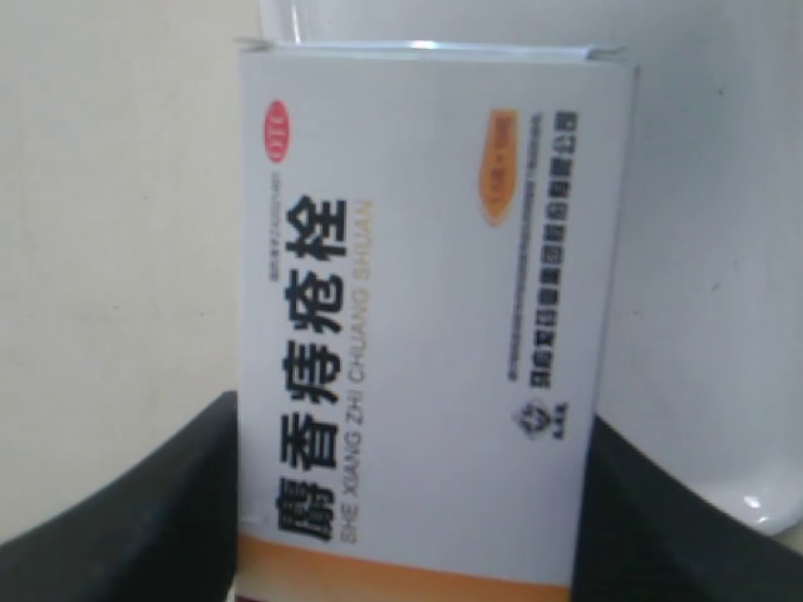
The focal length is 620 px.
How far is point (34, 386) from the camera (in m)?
0.266
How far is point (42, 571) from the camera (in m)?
0.062
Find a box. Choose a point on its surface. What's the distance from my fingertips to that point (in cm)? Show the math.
Where the fingertips would meet: pixel (407, 437), depth ≈ 12.0 cm
Box: pixel (433, 184), depth ≈ 9.0 cm
Ahead = object depth - fingertip depth = 9.0 - 12.0 = -3.0 cm
Right of the fingertips ≈ 0.3 cm
Down from the fingertips ≈ -4.5 cm
Distance = √(ahead² + right² + down²) = √((-3.0)² + 0.3² + (-4.5)²) = 5.4 cm
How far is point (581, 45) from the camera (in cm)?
23.1
